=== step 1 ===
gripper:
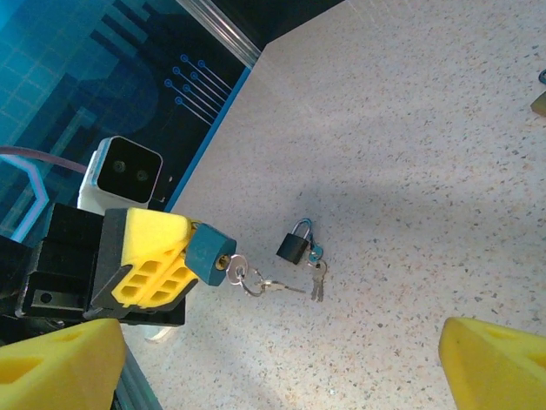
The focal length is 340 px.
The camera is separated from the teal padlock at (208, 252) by 0.165 metres.
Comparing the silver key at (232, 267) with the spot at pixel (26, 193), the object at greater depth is the spot at pixel (26, 193).
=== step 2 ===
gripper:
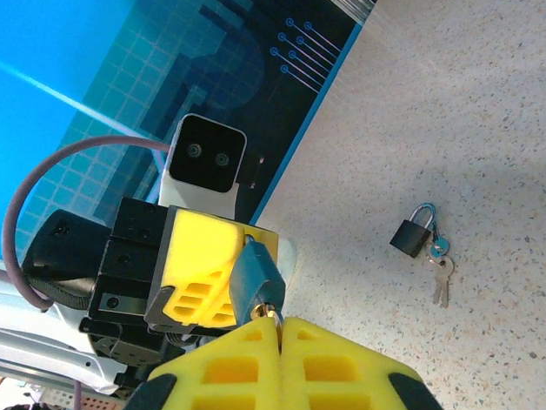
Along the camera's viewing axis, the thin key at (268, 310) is 0.095 metres out.
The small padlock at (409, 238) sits 0.302 metres from the camera.
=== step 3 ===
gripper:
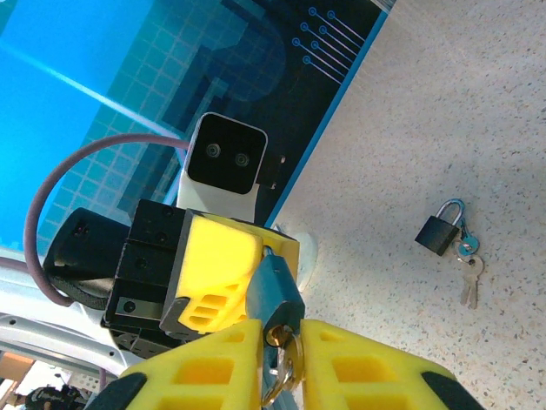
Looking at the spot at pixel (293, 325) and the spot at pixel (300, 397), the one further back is the spot at pixel (300, 397).
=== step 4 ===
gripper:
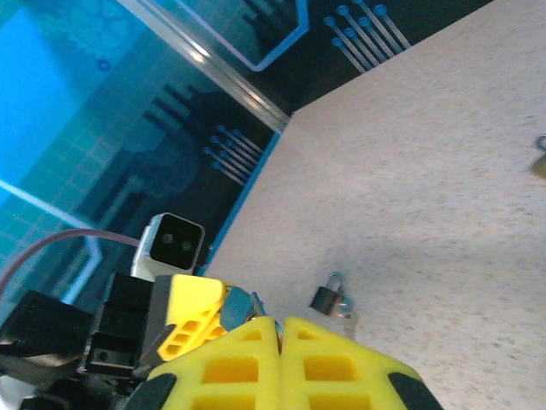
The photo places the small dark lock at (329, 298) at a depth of 0.380 metres.
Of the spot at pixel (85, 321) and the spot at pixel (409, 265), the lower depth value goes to the spot at pixel (85, 321).
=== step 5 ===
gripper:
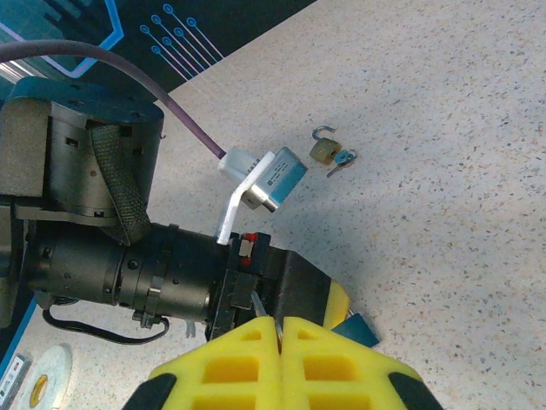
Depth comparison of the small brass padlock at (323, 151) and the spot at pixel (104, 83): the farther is the spot at pixel (104, 83).
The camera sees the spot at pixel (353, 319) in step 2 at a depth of 0.331 metres.
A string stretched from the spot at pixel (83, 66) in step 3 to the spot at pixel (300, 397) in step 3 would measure 0.674 metres.
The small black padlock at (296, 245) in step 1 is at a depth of 0.355 metres.
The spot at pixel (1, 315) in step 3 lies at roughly 0.358 metres from the camera.
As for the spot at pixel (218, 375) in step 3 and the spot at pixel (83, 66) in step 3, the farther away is the spot at pixel (83, 66) in step 3.
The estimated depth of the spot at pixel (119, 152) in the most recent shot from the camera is 0.157 metres.
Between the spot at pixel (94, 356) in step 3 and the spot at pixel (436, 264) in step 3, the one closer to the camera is the spot at pixel (436, 264) in step 3.
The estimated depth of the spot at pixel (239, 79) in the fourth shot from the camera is 0.895 metres.
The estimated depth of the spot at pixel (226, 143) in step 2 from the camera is 0.216 metres.
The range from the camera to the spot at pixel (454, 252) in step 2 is 0.268 metres.
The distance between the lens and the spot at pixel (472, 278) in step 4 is 0.275 metres.
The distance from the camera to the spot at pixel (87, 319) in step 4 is 0.287 metres.
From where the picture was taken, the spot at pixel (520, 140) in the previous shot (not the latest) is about 0.313 metres away.
